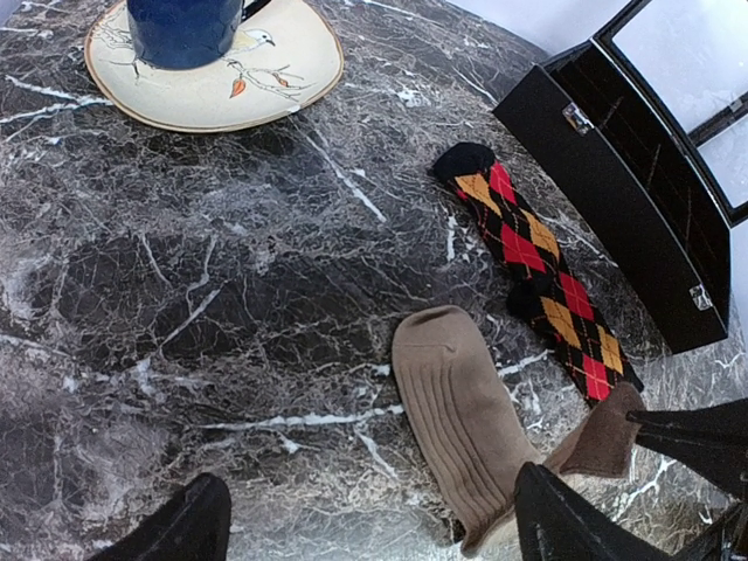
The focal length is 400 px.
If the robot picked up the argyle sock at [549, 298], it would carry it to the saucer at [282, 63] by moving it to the left in the frame.
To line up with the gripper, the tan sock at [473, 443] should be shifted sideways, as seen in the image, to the left.
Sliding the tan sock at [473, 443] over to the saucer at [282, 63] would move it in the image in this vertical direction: up.
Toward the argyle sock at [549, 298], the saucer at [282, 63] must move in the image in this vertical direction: down.
